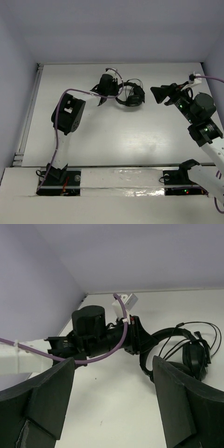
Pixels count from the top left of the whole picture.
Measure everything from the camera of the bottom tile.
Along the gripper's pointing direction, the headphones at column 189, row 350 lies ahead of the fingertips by 17 cm.
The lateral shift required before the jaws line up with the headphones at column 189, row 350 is 16 cm to the right.
